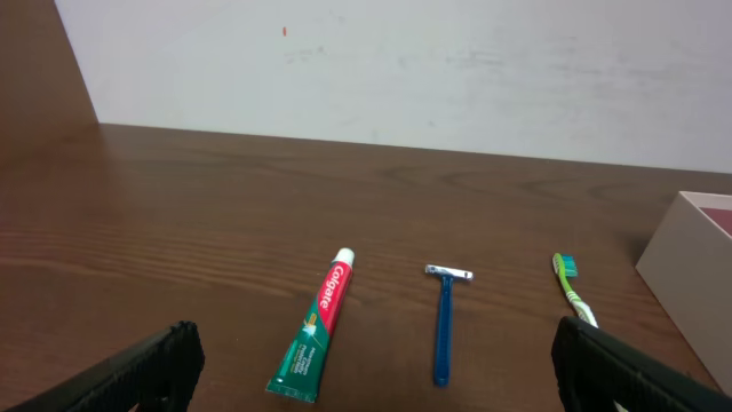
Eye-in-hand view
* **the toothpaste tube from gripper fingertips:** 19 centimeters.
